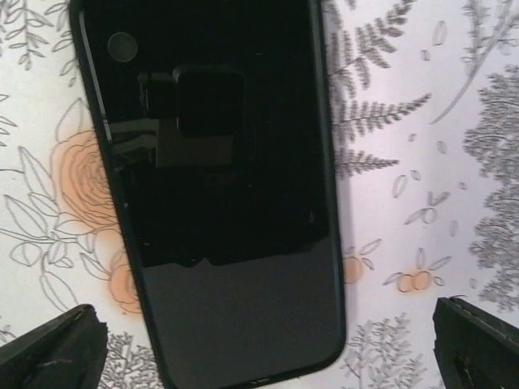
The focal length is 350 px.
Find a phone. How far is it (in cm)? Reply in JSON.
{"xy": [203, 74], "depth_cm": 10.9}
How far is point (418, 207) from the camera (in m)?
0.148
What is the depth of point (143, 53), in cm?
10.5
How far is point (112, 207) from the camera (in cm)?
12.3
